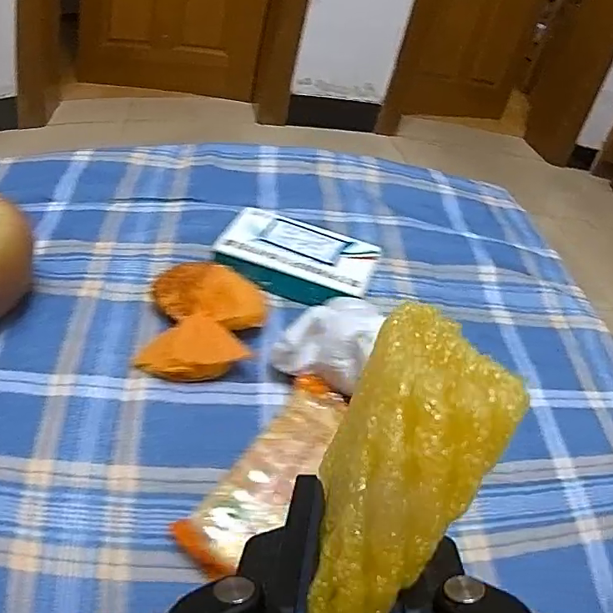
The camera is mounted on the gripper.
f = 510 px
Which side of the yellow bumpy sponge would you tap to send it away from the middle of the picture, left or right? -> Left
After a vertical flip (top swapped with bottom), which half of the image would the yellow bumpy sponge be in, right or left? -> Right
